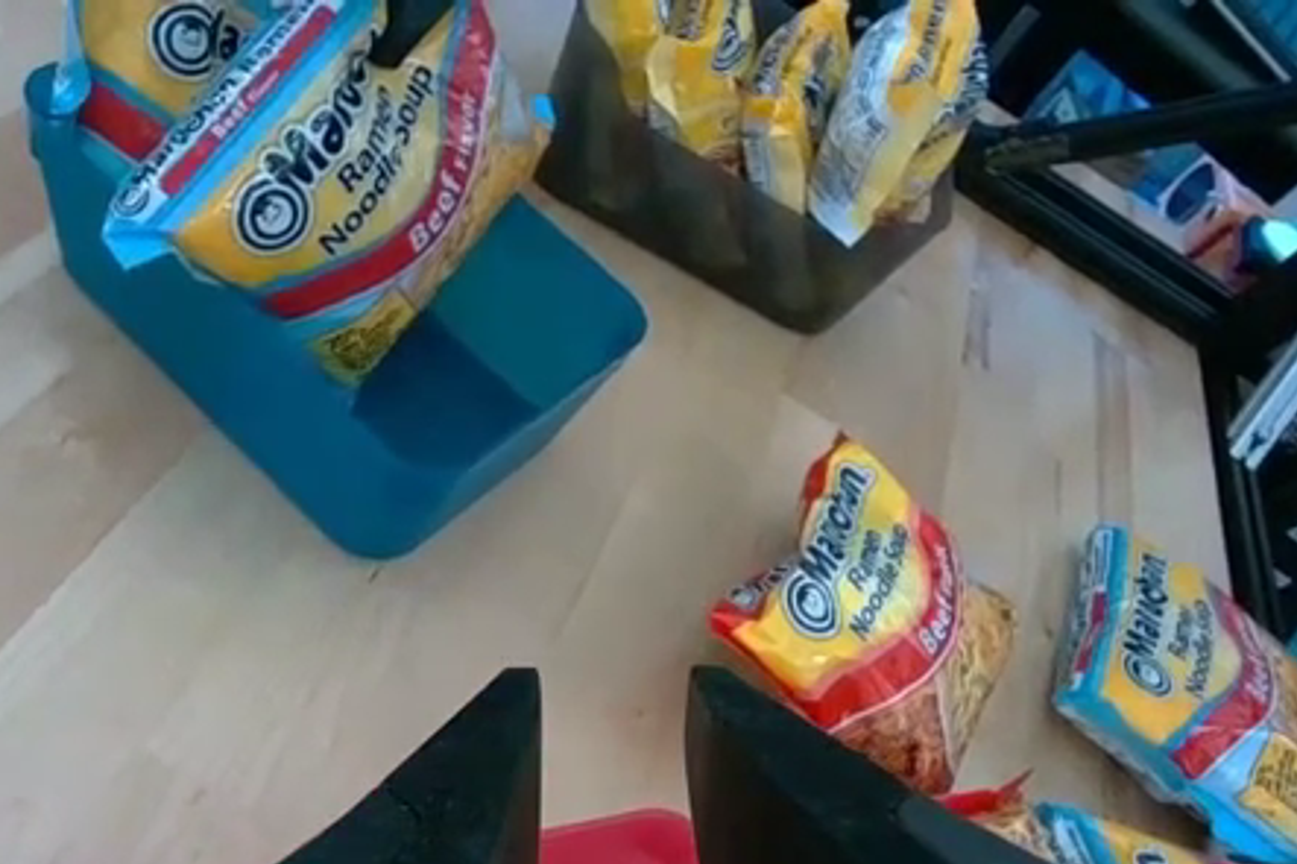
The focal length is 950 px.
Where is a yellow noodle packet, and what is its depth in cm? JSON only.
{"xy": [800, 62], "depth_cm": 42.6}
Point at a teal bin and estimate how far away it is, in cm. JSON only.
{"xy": [469, 367], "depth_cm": 38.5}
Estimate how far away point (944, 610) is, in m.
0.34
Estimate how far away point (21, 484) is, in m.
0.28
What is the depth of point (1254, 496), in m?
0.59
